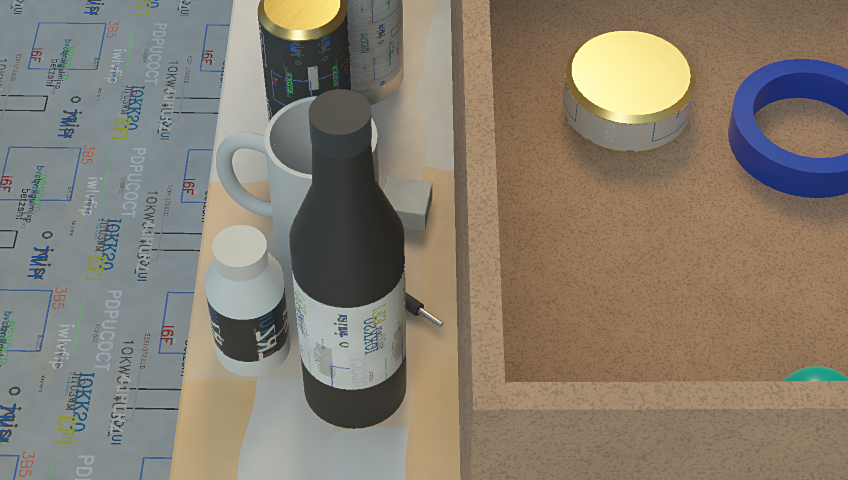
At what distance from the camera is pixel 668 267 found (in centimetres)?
102.8

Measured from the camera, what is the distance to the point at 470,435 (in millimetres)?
742

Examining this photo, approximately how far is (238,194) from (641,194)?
0.840 feet

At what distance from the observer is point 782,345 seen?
38.98 inches

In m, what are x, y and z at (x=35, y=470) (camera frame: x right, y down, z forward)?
(-0.467, 0.277, 2.006)

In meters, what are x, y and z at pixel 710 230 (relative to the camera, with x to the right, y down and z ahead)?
(0.180, -0.006, 1.046)

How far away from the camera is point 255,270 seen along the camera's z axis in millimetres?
918

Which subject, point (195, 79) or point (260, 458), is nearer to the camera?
point (260, 458)

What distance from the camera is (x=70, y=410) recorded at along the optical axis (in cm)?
206.1

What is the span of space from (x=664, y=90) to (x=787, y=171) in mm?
94

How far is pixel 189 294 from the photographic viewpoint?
2175mm

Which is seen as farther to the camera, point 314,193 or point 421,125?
point 421,125

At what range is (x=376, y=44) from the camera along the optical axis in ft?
3.538

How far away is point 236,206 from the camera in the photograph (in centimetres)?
106.3

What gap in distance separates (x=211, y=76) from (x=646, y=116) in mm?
1447

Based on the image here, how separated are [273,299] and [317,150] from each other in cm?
15.7

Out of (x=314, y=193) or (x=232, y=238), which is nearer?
(x=314, y=193)

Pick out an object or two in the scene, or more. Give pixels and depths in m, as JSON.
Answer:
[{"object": "can", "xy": [628, 91], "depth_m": 1.074}, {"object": "bottle", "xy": [348, 273], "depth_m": 0.848}]
